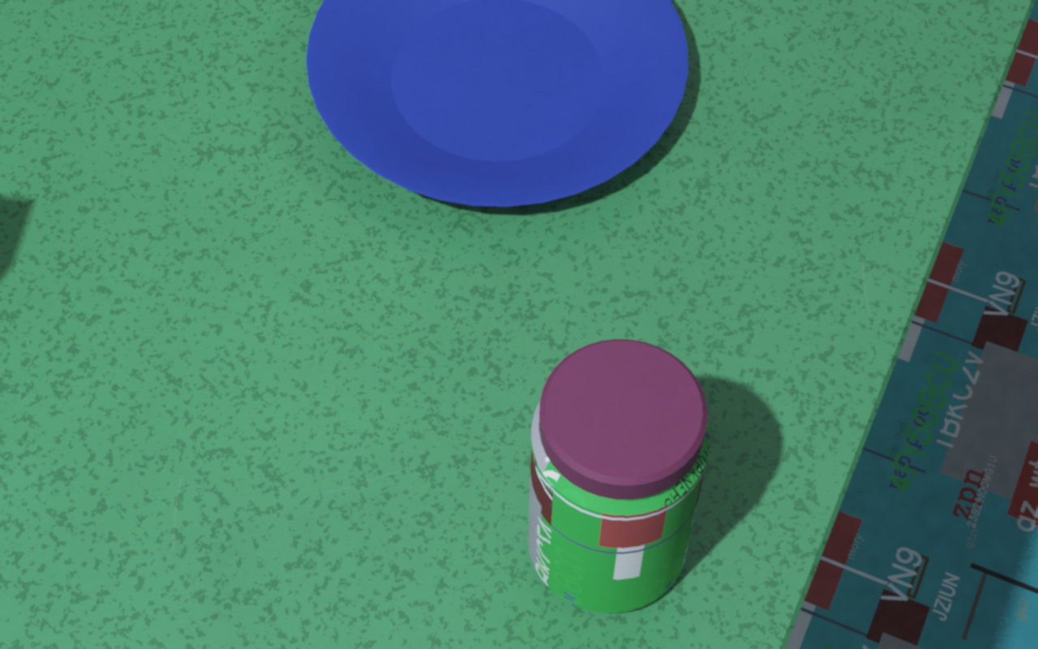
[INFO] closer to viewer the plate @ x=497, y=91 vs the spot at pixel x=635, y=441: The spot at pixel x=635, y=441.
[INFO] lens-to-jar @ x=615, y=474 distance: 591 millimetres.
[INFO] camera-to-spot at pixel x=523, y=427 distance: 730 millimetres.
